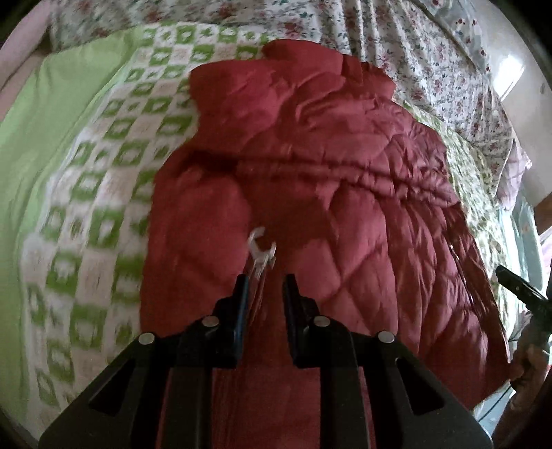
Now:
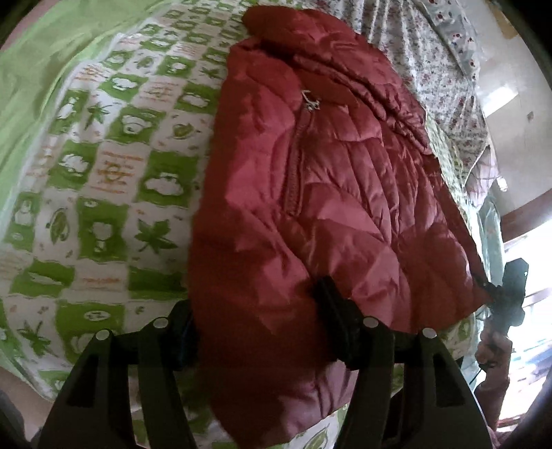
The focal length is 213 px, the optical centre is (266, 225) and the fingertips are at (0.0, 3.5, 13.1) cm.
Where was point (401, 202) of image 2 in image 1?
[401, 330]
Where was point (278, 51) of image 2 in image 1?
[215, 165]
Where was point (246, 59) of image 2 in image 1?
[169, 203]
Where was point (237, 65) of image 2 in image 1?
[157, 224]
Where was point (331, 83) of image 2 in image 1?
[299, 188]
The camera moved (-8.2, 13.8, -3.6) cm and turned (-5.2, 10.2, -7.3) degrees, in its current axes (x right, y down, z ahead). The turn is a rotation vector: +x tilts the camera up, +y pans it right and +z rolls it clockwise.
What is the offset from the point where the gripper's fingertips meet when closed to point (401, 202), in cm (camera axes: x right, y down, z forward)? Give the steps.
In image 1: (401, 330)
Lens distortion: too large to triangulate
Depth by eye ≈ 24.1 cm
Right of the camera ≈ 17.9 cm
Down from the camera ≈ -3.1 cm
From the fingertips = (right, down, depth) - fingertips = (17.9, -3.1, 24.1) - (0.0, 3.5, 13.1) = (17.9, -6.6, 11.0) cm
Is that point where the fingertips would close? no
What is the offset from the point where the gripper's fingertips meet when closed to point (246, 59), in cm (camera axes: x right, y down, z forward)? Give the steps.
In image 1: (169, 203)
Lens distortion: significant, but it mostly cancels in the depth
Without the rotation = (169, 203) rotated by (5.2, -10.2, 7.3) degrees = (122, 163)
Shift in x = 122 - 246 = -124 px
Pixels from centre = 122 - 266 = -144 px
Depth = (focal length × move right - pixels from centre × move ahead) / shift = (213 × (-8.2) - (-144) × (-3.6)) / (-124) = (-1746.6 - 518.4) / (-124) = -2265 / (-124) = 18.3 cm
Right of the camera ≈ -2.2 cm
Down from the camera ≈ -18.4 cm
From the fingertips = (right, down, depth) - fingertips = (-2.2, -18.4, 18.3) - (0.0, 3.5, 13.1) = (-2.2, -21.9, 5.2) cm
Is that point where the fingertips would close? no
